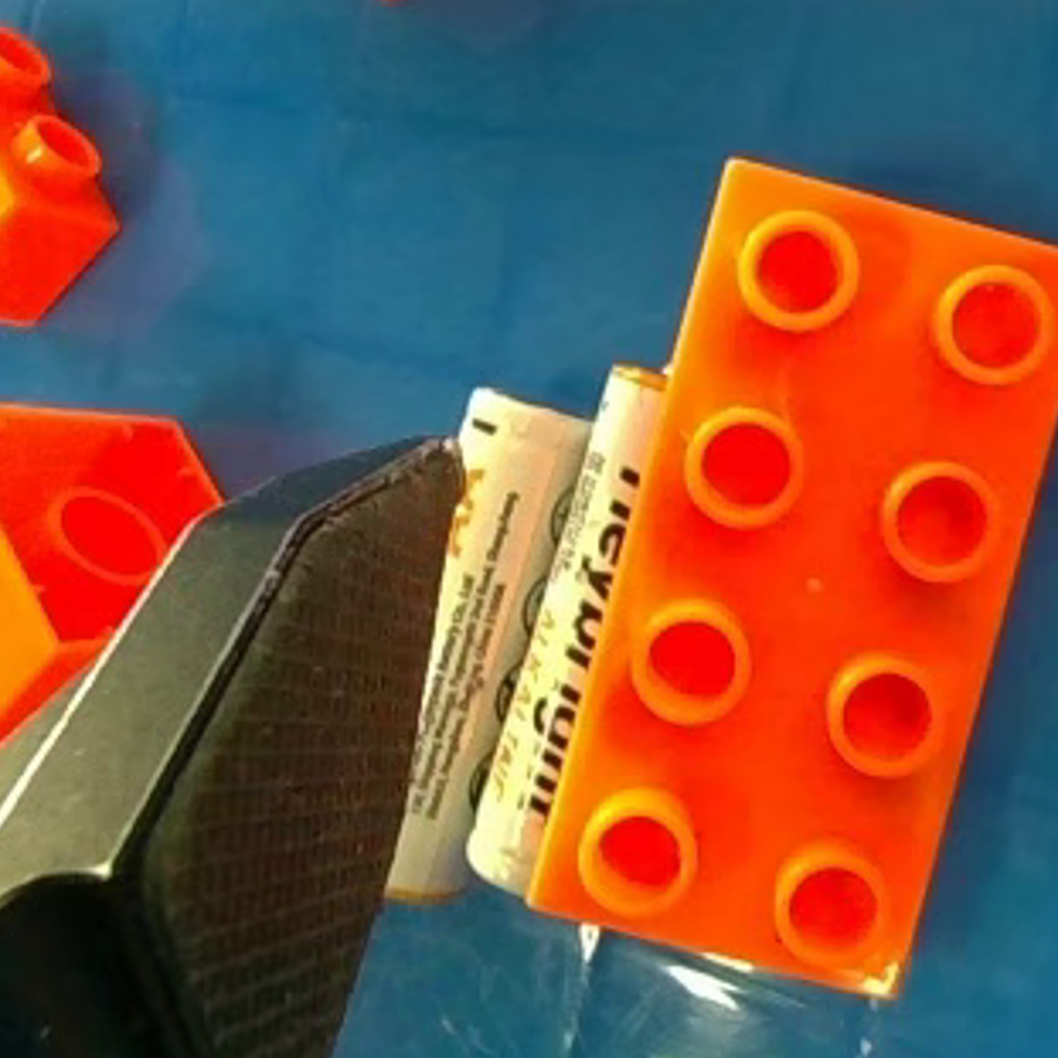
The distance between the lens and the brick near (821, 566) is 10.6 centimetres.
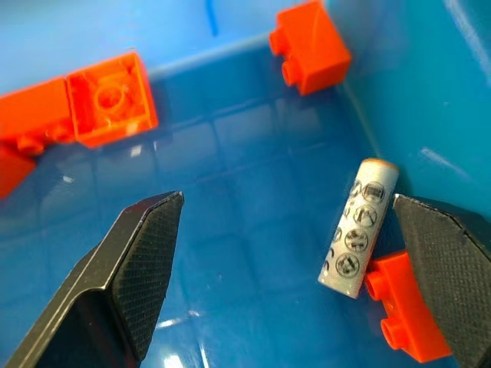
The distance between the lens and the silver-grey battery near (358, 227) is 11.5 centimetres.
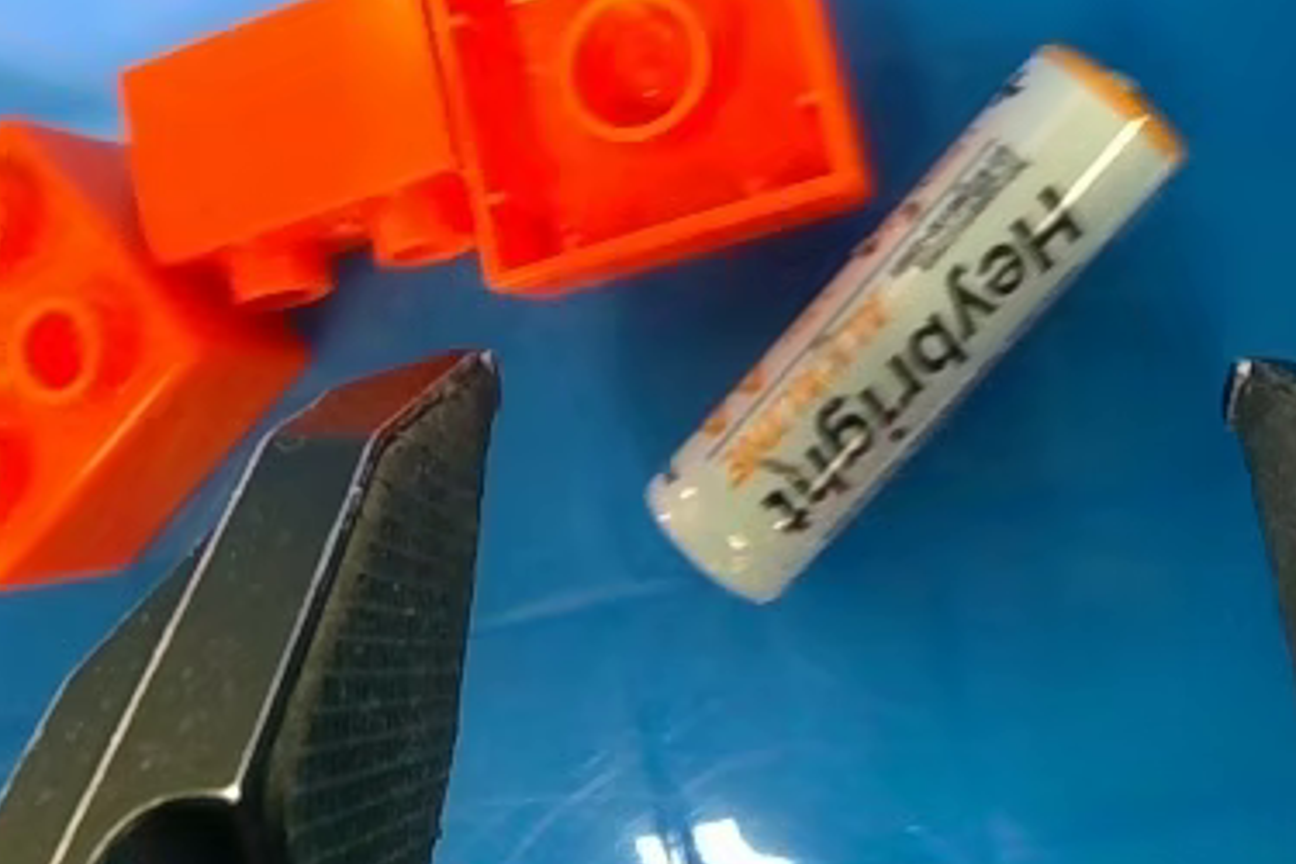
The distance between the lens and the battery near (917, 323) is 11.1 centimetres.
